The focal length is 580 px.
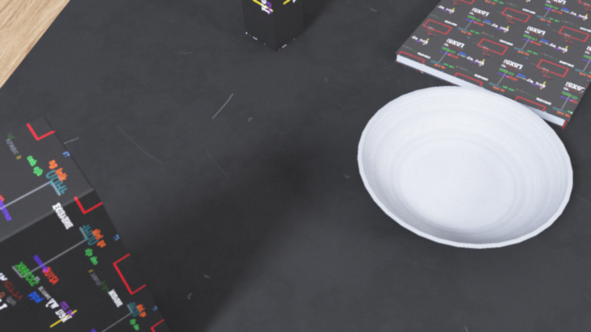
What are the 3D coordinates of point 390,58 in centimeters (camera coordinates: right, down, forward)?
(9.4, -10.7, 57.6)

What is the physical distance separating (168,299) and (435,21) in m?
0.38

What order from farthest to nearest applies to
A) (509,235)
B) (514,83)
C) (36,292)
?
(514,83) → (509,235) → (36,292)

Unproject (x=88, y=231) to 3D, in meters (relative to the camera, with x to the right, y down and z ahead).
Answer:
(-0.092, 0.029, 0.259)

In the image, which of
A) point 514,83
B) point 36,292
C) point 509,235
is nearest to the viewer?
point 36,292

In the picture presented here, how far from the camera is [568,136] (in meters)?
0.50

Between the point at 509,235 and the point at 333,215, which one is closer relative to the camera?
the point at 509,235

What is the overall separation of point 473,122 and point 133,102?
31.3cm

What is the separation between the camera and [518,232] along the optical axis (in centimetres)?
41.8

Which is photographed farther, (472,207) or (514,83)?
(514,83)

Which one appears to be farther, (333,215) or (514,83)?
(514,83)

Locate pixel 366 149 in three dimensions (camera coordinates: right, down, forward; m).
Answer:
(0.057, -0.013, 0.464)

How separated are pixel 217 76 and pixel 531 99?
293mm

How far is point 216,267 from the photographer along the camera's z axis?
438 millimetres

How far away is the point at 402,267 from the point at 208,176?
0.584 ft

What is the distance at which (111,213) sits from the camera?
1.554 ft

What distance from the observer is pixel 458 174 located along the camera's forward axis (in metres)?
0.48

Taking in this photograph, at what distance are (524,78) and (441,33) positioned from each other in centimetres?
9.4

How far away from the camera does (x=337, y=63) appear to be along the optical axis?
575 millimetres

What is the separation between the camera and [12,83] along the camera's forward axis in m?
0.58

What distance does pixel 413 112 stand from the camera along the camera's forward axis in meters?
0.50

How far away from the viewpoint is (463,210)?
17.87 inches
